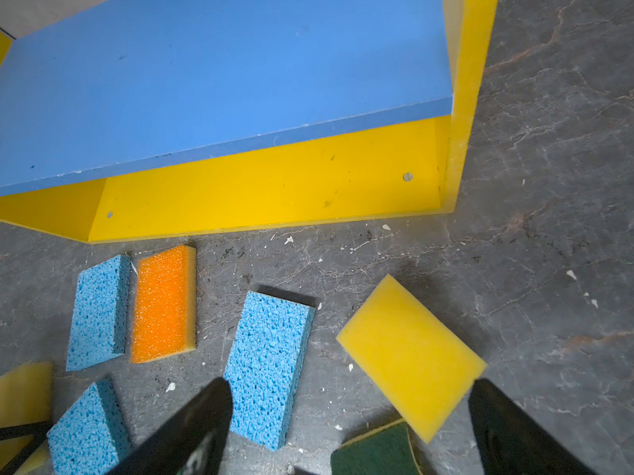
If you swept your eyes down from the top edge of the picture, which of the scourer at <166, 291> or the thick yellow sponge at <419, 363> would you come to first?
the scourer
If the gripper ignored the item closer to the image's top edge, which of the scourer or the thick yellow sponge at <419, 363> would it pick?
the thick yellow sponge
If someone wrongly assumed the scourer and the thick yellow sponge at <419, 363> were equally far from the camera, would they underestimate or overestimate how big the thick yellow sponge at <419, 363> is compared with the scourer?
overestimate
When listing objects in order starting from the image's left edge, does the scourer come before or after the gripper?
before
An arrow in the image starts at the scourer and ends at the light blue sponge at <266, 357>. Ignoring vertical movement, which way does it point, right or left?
right
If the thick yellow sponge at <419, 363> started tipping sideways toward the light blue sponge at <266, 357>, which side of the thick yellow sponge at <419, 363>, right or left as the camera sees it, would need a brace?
left
